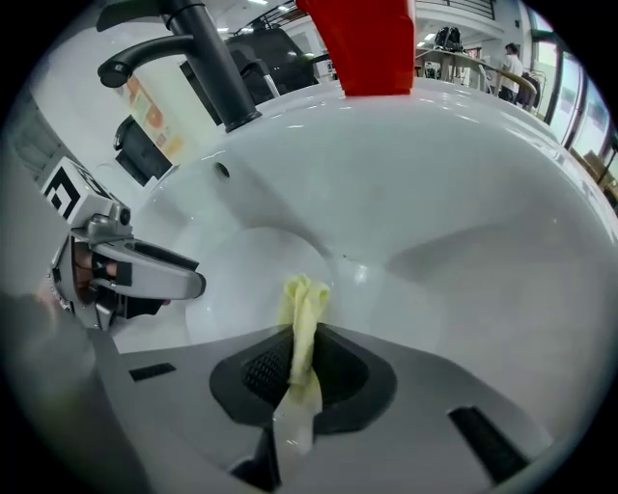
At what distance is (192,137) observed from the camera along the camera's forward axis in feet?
0.449

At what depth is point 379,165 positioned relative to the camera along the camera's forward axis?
0.077 metres

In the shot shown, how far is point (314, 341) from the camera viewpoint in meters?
0.094
